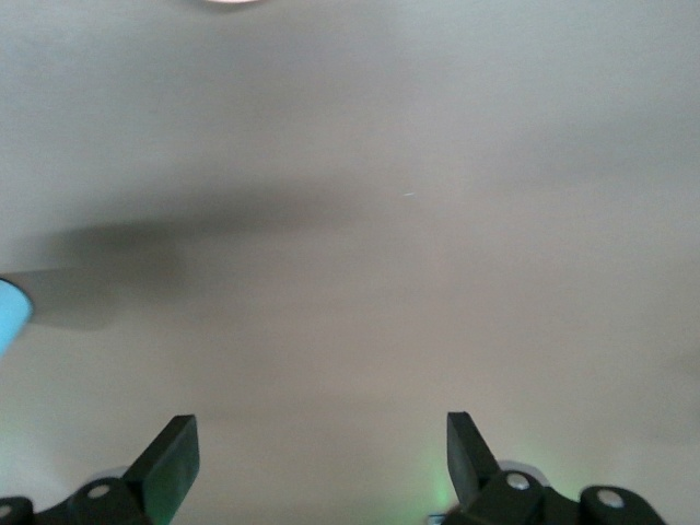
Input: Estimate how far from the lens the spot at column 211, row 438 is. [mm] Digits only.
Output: 547
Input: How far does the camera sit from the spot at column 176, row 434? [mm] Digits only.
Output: 132
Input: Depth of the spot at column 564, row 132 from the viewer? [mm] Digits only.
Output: 319
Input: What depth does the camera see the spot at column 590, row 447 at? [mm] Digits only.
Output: 535
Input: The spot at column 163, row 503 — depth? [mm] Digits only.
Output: 122
